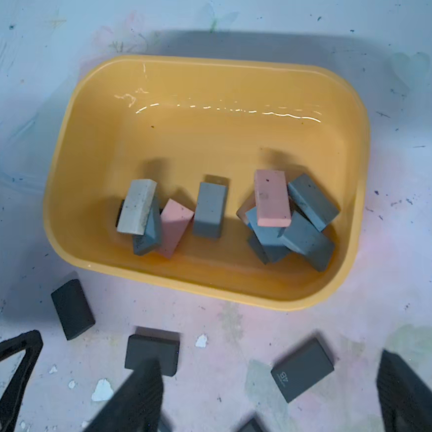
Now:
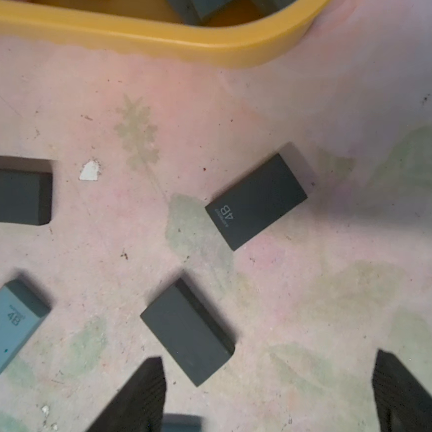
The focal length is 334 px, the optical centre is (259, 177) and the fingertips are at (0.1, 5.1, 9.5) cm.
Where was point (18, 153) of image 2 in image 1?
[161, 327]
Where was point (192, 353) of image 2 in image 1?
out of view
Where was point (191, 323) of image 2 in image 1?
out of view
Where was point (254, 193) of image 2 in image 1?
[302, 365]
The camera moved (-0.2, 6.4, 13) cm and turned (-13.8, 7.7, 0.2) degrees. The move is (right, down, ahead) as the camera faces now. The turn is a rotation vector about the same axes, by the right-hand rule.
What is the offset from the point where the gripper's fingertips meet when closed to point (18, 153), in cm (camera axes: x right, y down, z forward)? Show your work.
Match in image 1: (161, 327)
Lens distortion: small
Without the rotation = (161, 327) rotated by (13.8, -7.7, -0.2) degrees = (120, 243)
Disparity in x = 120 - 18 = 102 px
Pixels from centre = 120 - 259 = -139 px
Depth = (focal length * move right - pixels from centre * move ahead) / disparity = (334 * (-0.2) - (-139) * 13) / 102 = (-66.8 - (-1807)) / 102 = 1740.2 / 102 = 17.1 cm
Right of the camera = (x - centre x) * depth / focal length = (18 - 259) * 17.1 / 334 = -12.3 cm
Down from the camera = (y - centre y) * depth / focal length = (153 - 177) * 17.1 / 334 = -1.2 cm
Offset = (right, down, depth) - fingertips = (-12.3, -1.2, 17.1) - (0.1, 5.1, 9.5) = (-12.4, -6.3, 7.6) cm
Would the fingertips close on that exact spot? no
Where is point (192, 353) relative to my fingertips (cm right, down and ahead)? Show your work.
Match in image 1: out of view, so can't triangulate
Estimated depth: about 16.5 cm
Right of the camera: about -3.4 cm
Down from the camera: about 8.1 cm
Offset = (right, down, depth) - fingertips = (-3.4, 8.1, 16.5) - (0.1, 5.1, 9.5) = (-3.5, 3.0, 7.0) cm
Would the fingertips close on that exact spot? no
